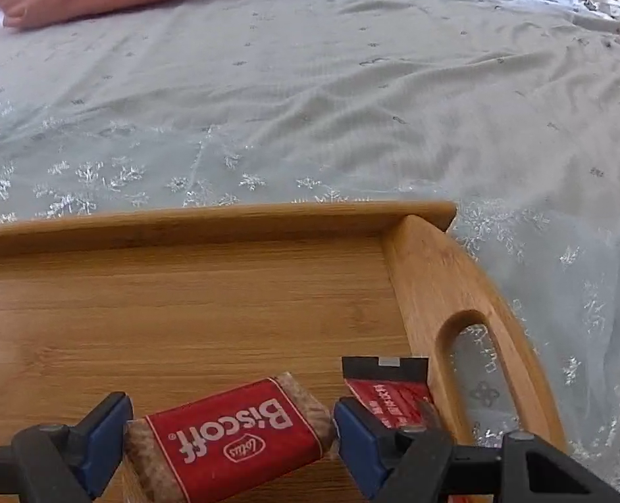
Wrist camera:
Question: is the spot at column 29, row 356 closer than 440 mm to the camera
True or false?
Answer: true

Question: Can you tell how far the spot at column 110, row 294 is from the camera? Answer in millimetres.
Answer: ~222 mm

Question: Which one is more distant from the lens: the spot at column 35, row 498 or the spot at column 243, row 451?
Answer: the spot at column 243, row 451

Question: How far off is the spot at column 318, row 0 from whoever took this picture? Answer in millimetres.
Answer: ~756 mm

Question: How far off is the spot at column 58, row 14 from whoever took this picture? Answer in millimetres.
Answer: ~766 mm

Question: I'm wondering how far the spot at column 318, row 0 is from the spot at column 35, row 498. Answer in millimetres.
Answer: ~839 mm

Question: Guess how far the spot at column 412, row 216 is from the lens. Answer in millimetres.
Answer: ~250 mm

